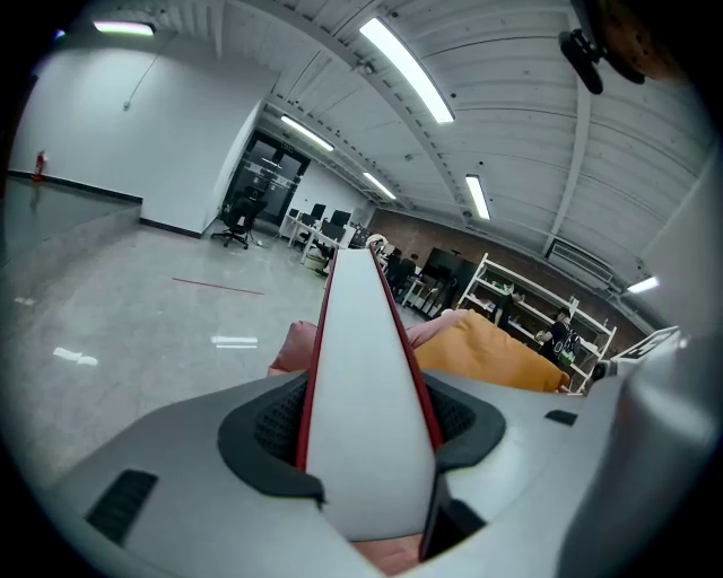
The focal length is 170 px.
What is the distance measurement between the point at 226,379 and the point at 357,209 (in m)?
5.72

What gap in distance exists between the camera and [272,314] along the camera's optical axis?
4.796ft

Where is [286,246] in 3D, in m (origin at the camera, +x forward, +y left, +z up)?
(4.144, 1.913, 1.080)

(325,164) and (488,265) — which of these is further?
(325,164)

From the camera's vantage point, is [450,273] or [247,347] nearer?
[247,347]

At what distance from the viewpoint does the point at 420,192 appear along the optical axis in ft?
13.02

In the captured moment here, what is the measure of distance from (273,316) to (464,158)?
3288mm

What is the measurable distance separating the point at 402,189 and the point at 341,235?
10.088 feet

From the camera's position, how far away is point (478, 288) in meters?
3.43

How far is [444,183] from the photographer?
2651 millimetres

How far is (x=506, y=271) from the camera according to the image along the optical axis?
2.66m

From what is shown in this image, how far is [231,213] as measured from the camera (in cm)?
206.7

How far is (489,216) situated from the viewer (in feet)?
8.34

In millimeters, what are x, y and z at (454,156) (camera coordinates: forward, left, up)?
(2050, -1460, 2049)

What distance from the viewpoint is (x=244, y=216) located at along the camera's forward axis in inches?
86.80

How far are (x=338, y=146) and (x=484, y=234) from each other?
399.8cm

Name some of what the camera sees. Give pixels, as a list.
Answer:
- book (367, 371)

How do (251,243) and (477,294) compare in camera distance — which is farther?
(477,294)
